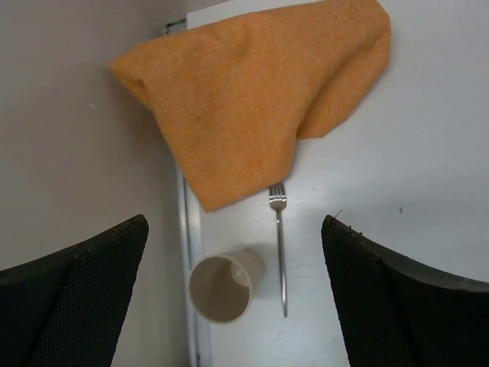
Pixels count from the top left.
Q1. how far is the cloth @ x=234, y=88 away from the gripper tips
A1. 33.0 centimetres

Q2. Sideways adjustment for the cup?
A2. left: 2.5 centimetres

Q3. fingers to the silver metal fork how far
A3. 33.7 centimetres

Q4. What is the depth value of the cup?
A4. 46.4 centimetres

